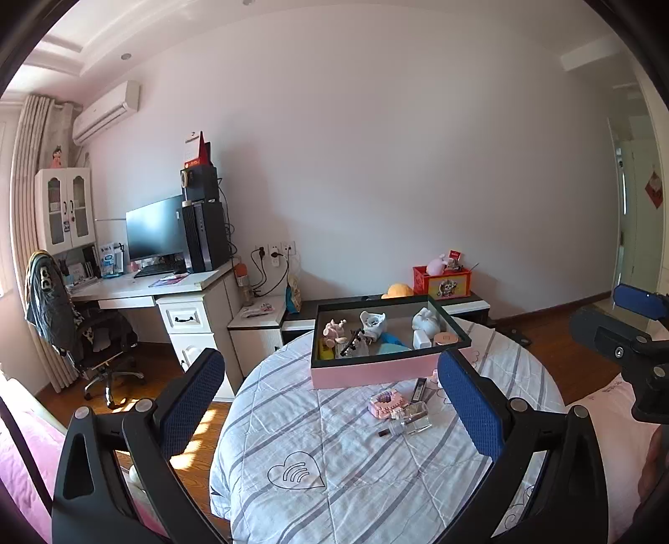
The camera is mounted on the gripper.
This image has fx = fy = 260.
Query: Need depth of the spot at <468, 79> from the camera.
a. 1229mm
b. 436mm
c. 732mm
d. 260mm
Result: a
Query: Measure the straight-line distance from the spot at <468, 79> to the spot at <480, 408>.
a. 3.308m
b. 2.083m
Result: b
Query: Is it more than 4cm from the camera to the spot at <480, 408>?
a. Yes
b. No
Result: a
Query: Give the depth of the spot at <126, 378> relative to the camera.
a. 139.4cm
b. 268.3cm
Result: a
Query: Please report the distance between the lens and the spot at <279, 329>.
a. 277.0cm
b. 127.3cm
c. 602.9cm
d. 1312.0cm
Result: b
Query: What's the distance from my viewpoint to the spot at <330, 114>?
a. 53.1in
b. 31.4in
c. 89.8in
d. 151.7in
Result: a
